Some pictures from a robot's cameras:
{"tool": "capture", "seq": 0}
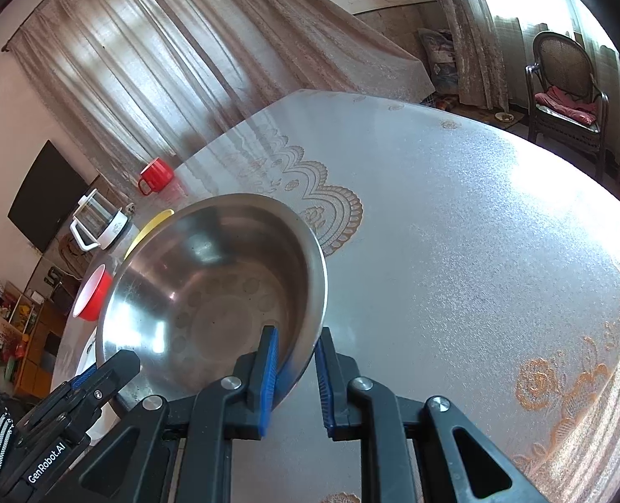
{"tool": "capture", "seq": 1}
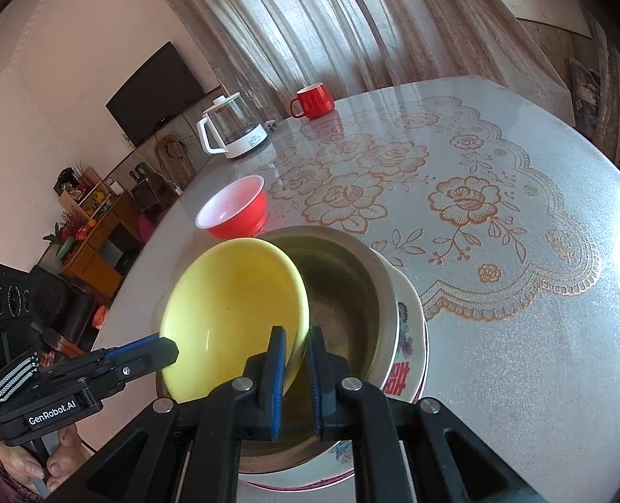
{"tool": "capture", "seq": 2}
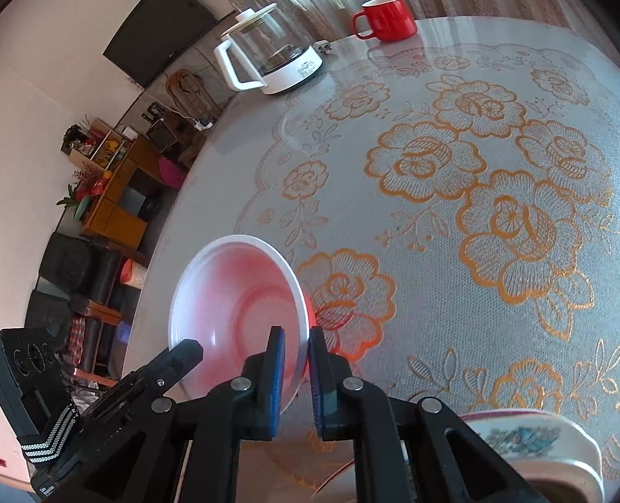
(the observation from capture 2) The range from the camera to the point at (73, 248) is 68.1 inches.
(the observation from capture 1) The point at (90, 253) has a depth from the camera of 76.1 inches.
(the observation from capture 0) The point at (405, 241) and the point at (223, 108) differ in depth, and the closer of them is the point at (405, 241).
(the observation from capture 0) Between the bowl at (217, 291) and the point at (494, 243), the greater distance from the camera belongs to the bowl at (217, 291).
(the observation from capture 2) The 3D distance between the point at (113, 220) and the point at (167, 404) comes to 105.5 inches.
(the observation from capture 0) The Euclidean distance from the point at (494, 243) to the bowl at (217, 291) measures 8.3 inches.
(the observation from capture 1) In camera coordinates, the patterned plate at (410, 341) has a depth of 5.5 inches.
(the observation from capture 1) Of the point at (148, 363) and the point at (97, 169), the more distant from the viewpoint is the point at (97, 169).
